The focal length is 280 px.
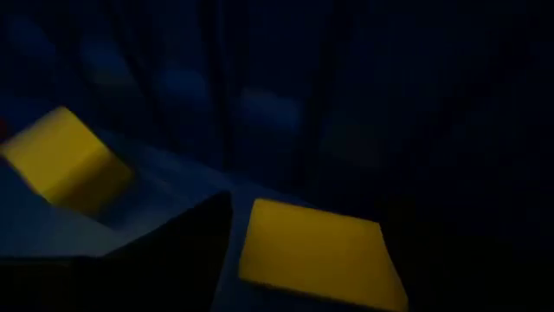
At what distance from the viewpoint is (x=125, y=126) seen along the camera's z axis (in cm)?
14.1

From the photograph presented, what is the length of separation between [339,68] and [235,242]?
94 mm

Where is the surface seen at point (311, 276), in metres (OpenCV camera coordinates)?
(0.011, 0.042, 0.099)

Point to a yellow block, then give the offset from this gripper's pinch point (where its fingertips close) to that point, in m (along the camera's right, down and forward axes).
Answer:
(316, 252), offset (0.003, 0.017, -0.006)

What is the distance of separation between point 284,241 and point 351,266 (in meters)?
0.03

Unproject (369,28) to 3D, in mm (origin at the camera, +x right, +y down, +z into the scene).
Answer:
(18, -26, 56)

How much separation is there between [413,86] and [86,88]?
0.429 feet

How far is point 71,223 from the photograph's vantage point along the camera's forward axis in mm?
130

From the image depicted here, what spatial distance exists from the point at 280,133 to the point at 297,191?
0.140 ft

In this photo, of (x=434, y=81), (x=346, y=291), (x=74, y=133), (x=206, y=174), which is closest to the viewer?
(x=434, y=81)

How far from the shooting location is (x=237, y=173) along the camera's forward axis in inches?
5.49

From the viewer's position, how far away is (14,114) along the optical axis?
6.00 inches

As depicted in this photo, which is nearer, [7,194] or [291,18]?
[291,18]

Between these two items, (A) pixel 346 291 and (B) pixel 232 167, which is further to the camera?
(B) pixel 232 167

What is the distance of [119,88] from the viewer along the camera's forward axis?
0.11 meters

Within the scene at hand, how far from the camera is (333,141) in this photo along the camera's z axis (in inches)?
3.52

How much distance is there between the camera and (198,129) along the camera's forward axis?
0.12 m

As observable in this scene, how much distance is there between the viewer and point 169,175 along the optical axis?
14.2 cm
